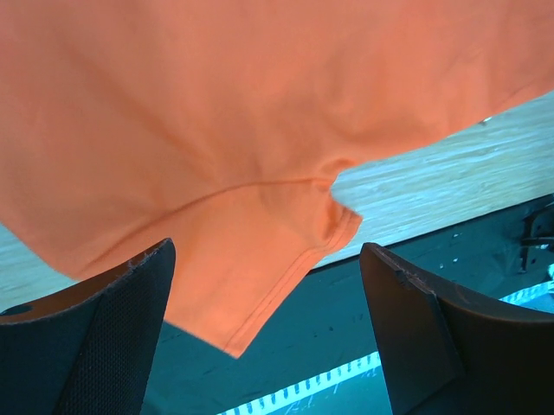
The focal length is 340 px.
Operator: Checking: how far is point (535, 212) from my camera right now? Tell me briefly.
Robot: Estimated at 0.350 m.
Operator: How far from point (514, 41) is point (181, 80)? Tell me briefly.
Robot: Roughly 0.272 m in a straight line.
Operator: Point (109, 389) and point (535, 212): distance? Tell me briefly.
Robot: I get 0.410 m.
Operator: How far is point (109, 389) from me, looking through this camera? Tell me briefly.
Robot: The depth is 0.090 m.
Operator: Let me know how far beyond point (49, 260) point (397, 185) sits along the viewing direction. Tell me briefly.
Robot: 0.077 m farther.
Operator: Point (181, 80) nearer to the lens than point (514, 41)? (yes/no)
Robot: yes
